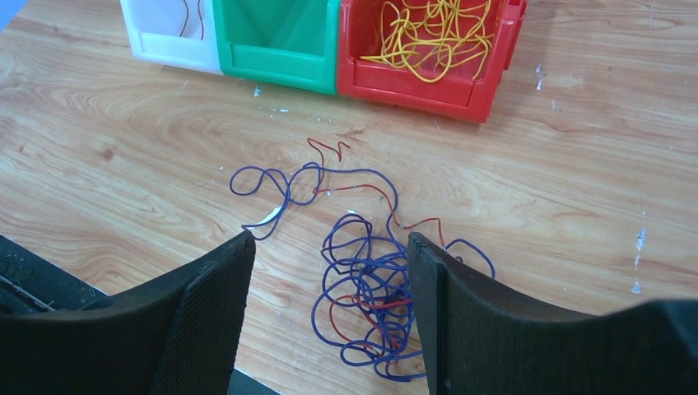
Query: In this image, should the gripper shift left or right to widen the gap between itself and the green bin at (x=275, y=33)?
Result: right
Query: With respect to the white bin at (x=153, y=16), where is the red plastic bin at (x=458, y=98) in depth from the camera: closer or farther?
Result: closer
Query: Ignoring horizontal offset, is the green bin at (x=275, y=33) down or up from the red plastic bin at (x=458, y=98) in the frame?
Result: up
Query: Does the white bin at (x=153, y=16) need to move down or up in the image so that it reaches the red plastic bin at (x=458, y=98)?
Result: down
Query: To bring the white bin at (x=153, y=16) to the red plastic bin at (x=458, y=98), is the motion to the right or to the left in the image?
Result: right
